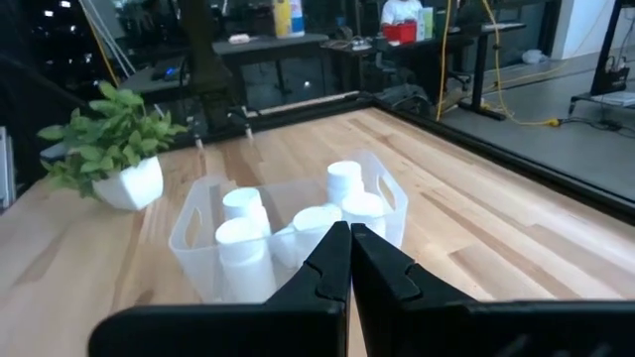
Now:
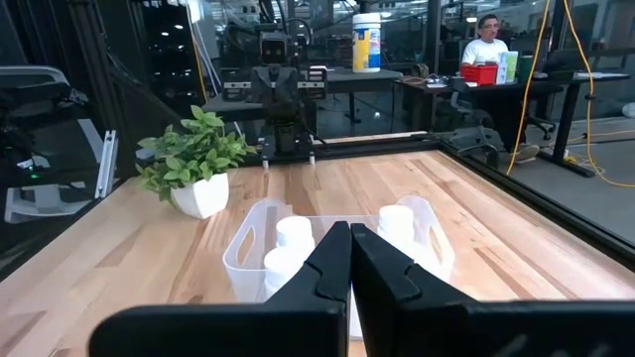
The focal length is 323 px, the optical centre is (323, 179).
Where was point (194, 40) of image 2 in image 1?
[90, 18]
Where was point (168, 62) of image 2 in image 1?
[61, 48]
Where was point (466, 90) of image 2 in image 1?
[389, 50]
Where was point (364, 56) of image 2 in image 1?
[286, 20]
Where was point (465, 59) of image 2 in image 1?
[384, 20]
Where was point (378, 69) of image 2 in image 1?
[303, 33]
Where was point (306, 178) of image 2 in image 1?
[245, 152]
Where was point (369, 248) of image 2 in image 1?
on the gripper
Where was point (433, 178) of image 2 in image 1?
[372, 135]
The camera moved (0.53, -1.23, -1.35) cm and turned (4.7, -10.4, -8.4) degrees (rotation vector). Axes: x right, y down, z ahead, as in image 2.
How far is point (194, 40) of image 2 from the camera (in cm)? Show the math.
Same point in image 1: (90, 18)
Lens distortion: small
Corrected for the turn = (90, 18) rotated by (-4.7, 10.4, 8.4) degrees = (196, 39)
Shift in x = 196 - 194 = 2 px, too small to triangulate
Estimated depth ≈ 321.9 cm
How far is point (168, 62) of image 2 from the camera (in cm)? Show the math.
Same point in image 1: (61, 48)
Lens distortion: small
Corrected for the turn = (61, 48) rotated by (-4.7, 10.4, 8.4) degrees = (169, 63)
Shift in x = 169 - 168 = 1 px, too small to triangulate
Estimated depth ≈ 330.1 cm
